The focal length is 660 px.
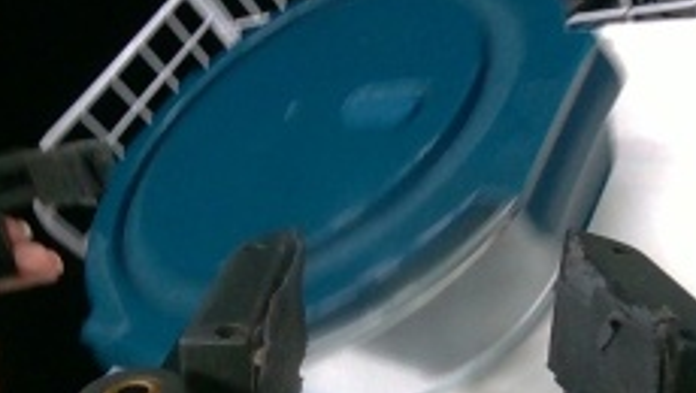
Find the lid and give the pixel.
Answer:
(343, 137)

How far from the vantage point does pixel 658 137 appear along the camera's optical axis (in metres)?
0.45

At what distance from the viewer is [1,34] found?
3.585 feet

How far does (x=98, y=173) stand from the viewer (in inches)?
10.88

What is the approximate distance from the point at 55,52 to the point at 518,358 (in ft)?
3.40

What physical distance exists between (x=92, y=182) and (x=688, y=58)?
42.6 cm

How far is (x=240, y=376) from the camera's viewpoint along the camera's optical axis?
0.08 metres

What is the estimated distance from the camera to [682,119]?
453 mm

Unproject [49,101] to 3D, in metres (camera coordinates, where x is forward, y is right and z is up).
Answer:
(1.158, -0.511, 0.162)

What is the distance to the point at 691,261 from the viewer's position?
37.4cm

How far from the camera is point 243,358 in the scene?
75 mm

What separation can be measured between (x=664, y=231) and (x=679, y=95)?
0.407ft

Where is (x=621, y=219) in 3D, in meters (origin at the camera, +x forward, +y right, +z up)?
(0.424, 0.179, -0.015)

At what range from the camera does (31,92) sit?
113.4cm
